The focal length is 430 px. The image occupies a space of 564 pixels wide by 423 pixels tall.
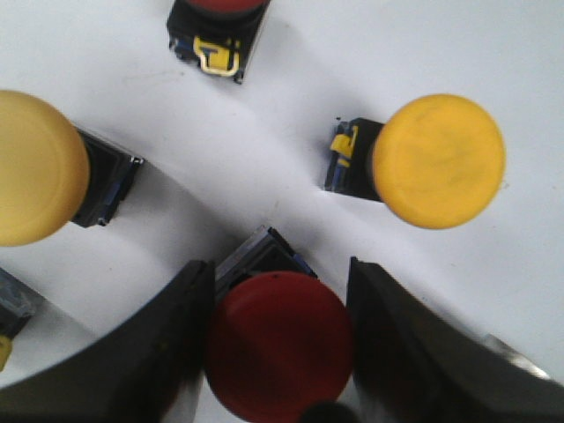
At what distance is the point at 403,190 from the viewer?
0.120 metres

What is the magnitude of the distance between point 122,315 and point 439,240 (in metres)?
0.145

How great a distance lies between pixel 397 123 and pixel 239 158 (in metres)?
0.085

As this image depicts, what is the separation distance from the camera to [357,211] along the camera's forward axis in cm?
19.6

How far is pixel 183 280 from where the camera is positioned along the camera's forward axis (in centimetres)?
10.9

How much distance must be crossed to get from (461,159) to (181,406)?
0.094m

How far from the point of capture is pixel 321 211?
194 millimetres

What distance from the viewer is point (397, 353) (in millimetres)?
88

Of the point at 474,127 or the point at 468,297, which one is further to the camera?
the point at 468,297

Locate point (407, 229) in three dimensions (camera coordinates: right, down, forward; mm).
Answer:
(58, 17, 200)

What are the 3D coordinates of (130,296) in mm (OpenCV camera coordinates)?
(-65, 44, 185)

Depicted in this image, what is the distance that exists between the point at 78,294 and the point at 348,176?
12.2 cm

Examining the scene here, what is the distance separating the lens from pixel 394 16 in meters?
0.193

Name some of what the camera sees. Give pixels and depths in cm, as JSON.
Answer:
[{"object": "red button", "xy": [278, 346], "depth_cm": 11.1}]

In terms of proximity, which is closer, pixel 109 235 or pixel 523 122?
pixel 109 235

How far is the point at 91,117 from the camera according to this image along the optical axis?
17.9 cm

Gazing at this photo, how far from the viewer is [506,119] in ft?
0.666

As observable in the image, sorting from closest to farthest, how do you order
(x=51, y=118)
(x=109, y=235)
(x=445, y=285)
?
(x=51, y=118) < (x=109, y=235) < (x=445, y=285)
